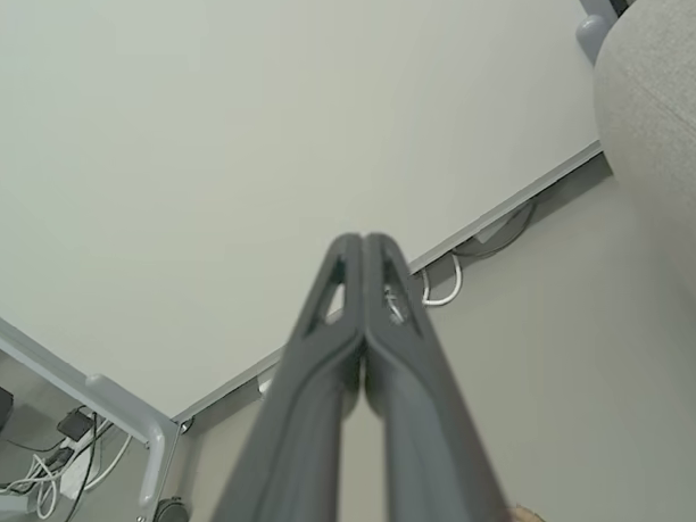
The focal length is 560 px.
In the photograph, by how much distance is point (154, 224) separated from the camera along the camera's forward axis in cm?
82.0

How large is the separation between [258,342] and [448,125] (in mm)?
484

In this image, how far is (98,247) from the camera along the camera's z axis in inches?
32.99

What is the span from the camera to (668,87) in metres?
0.336

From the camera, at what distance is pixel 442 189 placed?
803 millimetres

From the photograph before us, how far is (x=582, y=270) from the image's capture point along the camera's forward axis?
0.745 metres

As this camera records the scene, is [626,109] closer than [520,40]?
Yes

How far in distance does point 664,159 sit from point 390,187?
0.487 metres

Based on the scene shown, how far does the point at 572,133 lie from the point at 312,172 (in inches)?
14.59

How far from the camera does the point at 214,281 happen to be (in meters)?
0.884

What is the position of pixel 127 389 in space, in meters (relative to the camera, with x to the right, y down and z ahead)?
(-0.393, 0.228, 1.015)

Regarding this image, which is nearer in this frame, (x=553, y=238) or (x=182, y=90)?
(x=182, y=90)

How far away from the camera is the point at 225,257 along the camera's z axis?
859 mm

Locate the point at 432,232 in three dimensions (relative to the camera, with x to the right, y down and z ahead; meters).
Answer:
(0.127, -0.044, 0.845)

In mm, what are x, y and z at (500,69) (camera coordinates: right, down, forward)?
(198, -249, 704)

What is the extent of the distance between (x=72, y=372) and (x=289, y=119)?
1.987ft

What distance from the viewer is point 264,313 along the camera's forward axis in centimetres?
92.4

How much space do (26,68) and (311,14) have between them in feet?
1.185

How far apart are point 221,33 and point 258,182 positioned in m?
0.207

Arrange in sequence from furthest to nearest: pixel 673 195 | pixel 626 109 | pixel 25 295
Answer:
pixel 25 295, pixel 626 109, pixel 673 195

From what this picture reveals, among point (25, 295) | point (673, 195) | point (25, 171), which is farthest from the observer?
point (25, 295)

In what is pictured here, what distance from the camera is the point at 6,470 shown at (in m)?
1.773

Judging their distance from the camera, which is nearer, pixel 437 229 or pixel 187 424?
pixel 437 229
